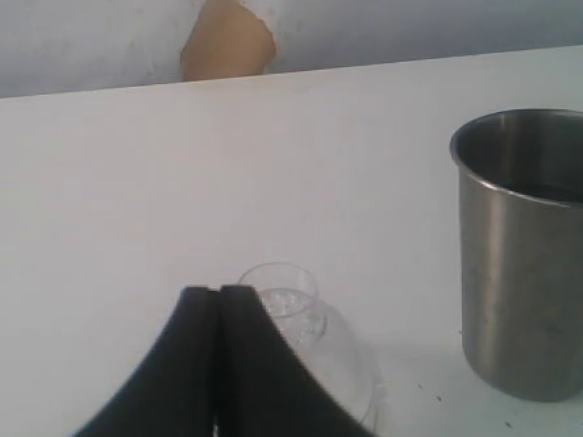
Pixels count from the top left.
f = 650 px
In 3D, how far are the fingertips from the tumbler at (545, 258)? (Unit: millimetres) It's 211 mm.
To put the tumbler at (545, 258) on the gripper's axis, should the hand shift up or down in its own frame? You'd move down.
